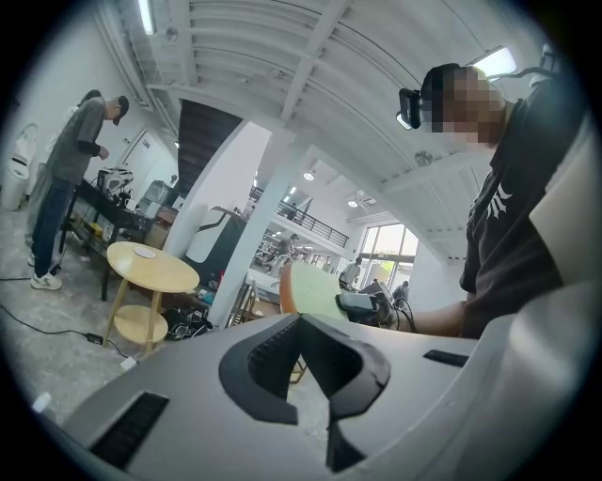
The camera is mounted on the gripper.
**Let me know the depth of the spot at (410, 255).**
15.2 feet.

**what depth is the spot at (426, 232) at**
8.9 feet.

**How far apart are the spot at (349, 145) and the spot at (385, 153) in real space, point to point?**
1.8 feet.

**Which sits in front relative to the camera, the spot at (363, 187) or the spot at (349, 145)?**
The spot at (349, 145).

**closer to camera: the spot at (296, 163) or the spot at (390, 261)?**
The spot at (296, 163).

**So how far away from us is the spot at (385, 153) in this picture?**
5.5 feet.

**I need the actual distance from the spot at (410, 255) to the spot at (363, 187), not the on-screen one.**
13.7 feet.

